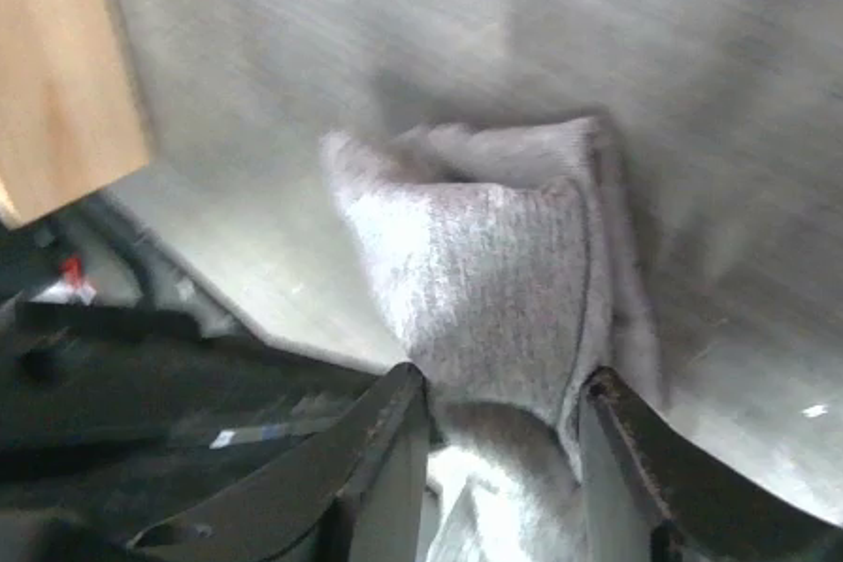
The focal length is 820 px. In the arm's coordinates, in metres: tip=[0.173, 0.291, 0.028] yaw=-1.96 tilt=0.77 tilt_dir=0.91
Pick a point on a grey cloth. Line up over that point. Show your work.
Grey cloth: at (483, 210)
Going straight down, the gripper lands at: (500, 374)
Error right in the picture ≈ -0.002 m
Error up in the picture ≈ 0.036 m
Picture right, in the arm's axes = (cos(yaw), sin(yaw)) = (cos(-1.96), sin(-1.96)) = (-0.379, -0.925)
Picture up, in the arm's axes = (-sin(yaw), cos(yaw)) = (0.925, -0.379)
Move = error right × picture right + error up × picture up = -0.002 × (-0.379, -0.925) + 0.036 × (0.925, -0.379) = (0.034, -0.012) m
Target = tip + move = (0.173, 0.291) + (0.034, -0.012) = (0.207, 0.279) m
Length of the move = √(0.034² + (-0.012)²) = 0.036 m
Already lined up (within 0.02 m)? 0.036 ≥ 0.02, so no
